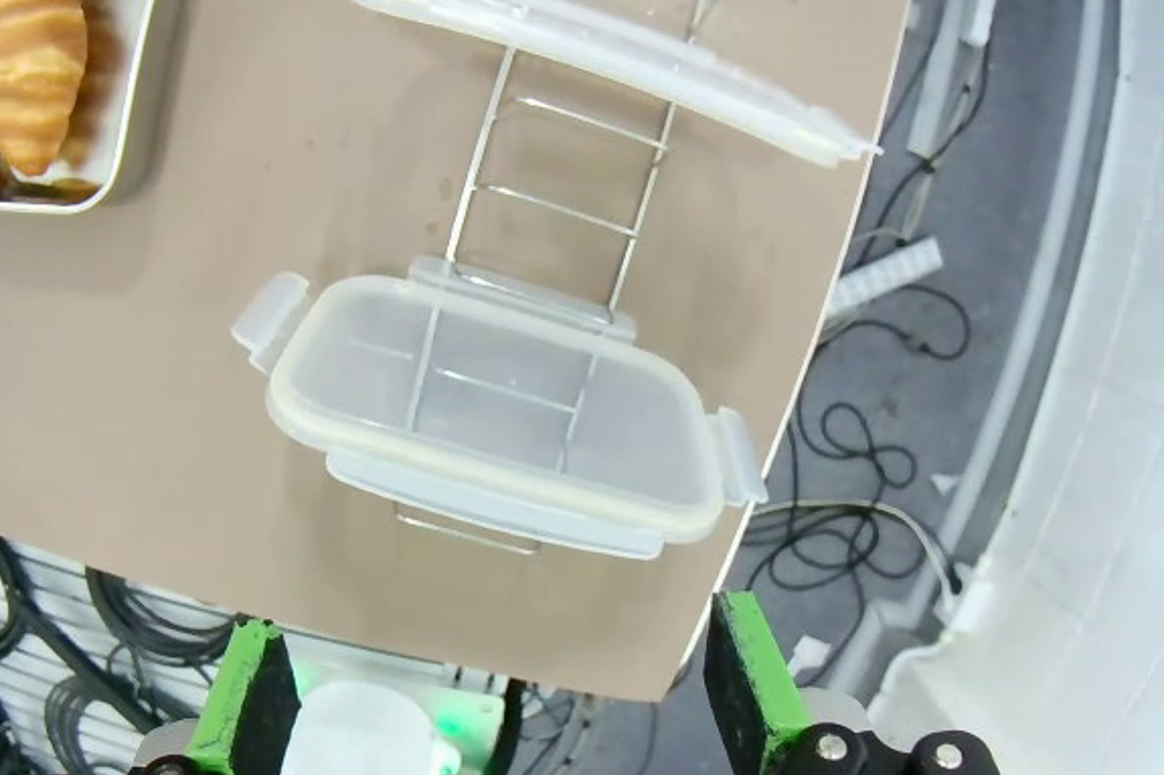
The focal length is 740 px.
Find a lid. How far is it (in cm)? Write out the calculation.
Location: (501, 417)
Endpoints: (237, 336), (762, 486)
Size in the image = √((762 - 237)² + (486 - 336)²) = 546 px
True size ≈ 22.7 cm
Distance from the camera = focal length · true size / size in the image = 740 · 22.7 / 546 = 30.8 cm
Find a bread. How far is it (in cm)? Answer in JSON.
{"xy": [27, 53], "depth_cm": 28.2}
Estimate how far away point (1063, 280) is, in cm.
121.2
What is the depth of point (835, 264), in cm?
38.5
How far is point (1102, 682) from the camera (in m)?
0.954
